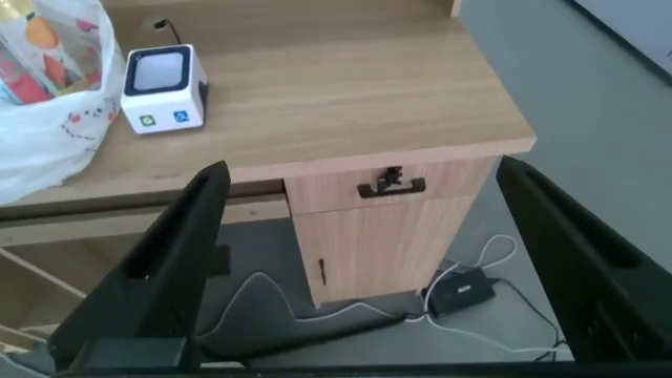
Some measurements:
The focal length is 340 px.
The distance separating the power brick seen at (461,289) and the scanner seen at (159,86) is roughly 100 centimeters.
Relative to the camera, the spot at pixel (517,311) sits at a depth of 107 centimeters.
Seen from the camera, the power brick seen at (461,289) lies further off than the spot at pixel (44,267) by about 38 centimeters.
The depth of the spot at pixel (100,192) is 46 centimeters.
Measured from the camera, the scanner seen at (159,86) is 46 centimeters away.
